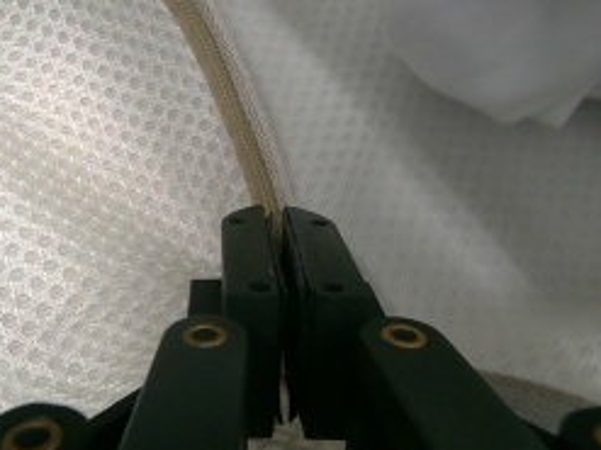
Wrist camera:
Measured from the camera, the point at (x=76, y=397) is 3.3 in away.
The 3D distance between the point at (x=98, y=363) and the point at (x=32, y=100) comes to 2.1 in.
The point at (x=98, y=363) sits 3.4 in from the camera.
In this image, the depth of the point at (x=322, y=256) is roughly 3.2 in.
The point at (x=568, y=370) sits 3.9 in from the camera.
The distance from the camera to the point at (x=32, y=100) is 3.9 in.
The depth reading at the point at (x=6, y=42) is 4.0 in.
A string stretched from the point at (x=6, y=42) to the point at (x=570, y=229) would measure 4.7 in.
